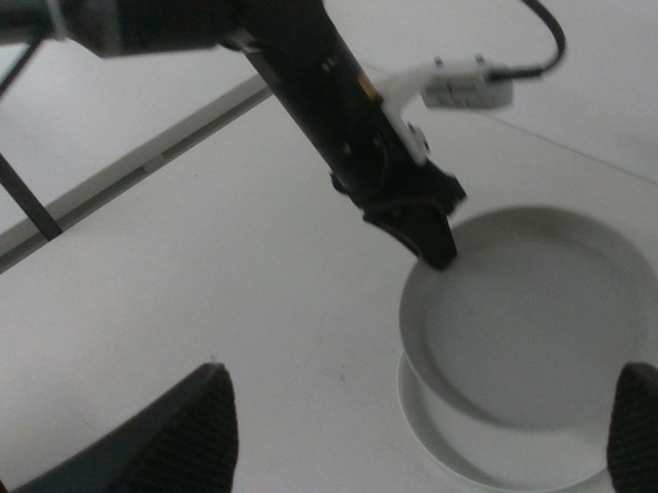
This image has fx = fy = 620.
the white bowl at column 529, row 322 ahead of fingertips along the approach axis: 30.6 centimetres
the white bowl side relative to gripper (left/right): right
